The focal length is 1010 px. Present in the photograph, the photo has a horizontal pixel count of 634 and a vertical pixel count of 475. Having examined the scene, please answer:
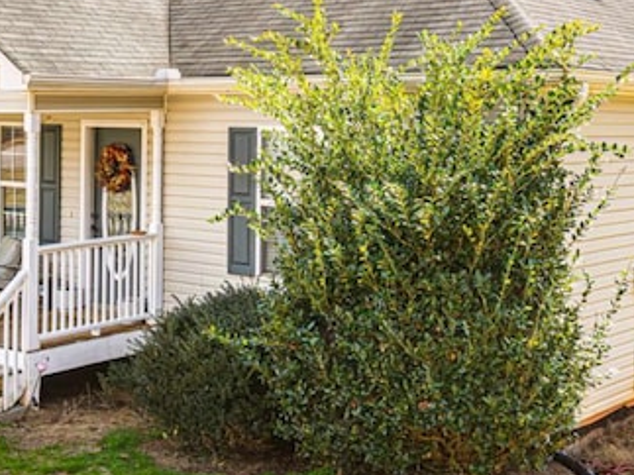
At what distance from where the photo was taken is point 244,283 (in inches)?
392

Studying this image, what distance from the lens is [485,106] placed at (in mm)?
6981

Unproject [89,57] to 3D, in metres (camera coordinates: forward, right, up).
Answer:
(9.75, -2.24, 1.77)

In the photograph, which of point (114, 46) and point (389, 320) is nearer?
point (389, 320)

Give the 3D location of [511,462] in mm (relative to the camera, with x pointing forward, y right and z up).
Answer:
(7452, 1364, -1583)

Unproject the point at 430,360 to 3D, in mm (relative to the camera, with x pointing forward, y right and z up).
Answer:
(6874, 746, -807)

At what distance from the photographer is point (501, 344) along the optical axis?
272 inches

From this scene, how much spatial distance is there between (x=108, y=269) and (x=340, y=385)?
12.5ft

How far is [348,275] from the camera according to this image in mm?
7043

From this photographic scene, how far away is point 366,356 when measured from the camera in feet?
22.9

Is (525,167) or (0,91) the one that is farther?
(0,91)

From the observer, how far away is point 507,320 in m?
6.87

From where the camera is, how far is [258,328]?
796 centimetres

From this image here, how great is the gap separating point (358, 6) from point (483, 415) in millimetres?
4878

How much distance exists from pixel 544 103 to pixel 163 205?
4780 mm

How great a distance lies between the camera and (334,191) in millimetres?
7183

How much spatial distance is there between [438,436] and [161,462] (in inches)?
90.1

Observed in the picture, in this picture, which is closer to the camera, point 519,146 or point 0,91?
point 519,146

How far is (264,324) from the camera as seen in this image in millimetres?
7337

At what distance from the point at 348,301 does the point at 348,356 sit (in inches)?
14.8

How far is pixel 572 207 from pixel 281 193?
2020 millimetres
